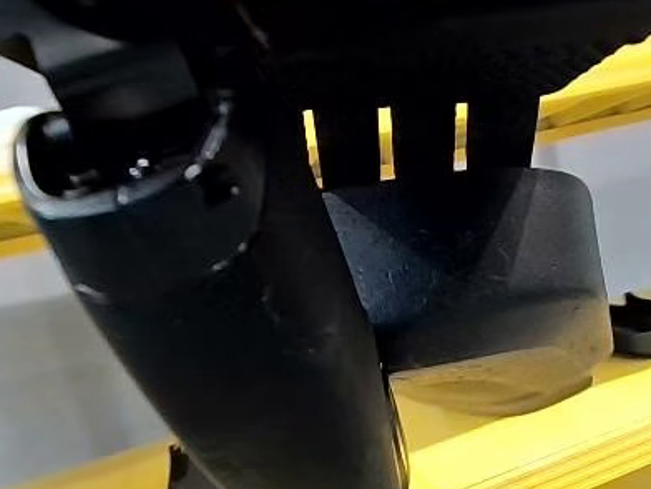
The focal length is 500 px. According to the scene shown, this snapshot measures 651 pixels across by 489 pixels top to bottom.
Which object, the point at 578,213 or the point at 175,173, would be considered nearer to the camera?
the point at 175,173

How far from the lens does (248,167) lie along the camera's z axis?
59 mm

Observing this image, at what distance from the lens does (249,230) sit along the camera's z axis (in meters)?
0.060

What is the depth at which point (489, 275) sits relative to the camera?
0.084 metres

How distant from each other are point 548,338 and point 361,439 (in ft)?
0.120

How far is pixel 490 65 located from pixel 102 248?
50 millimetres

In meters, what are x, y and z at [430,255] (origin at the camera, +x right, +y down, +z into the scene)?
(0.019, 0.002, 0.087)

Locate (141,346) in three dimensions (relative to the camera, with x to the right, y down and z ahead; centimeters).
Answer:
(-2.3, 1.3, 6.4)

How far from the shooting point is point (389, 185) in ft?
0.330

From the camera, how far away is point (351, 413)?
7.5 centimetres

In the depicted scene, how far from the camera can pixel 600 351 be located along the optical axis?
0.100m

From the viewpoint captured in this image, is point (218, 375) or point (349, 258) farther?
point (349, 258)

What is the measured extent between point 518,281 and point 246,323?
0.155ft

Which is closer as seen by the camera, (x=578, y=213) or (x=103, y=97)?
(x=103, y=97)

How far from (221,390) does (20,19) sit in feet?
0.149

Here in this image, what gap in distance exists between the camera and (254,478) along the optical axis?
0.076 metres

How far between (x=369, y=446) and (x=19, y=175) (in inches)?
2.37

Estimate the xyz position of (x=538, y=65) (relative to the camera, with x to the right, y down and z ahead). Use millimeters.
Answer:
(27, -22, 62)

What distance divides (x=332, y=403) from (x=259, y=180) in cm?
3.4

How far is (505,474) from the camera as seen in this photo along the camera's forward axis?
1.058 feet

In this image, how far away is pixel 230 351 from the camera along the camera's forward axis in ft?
0.210
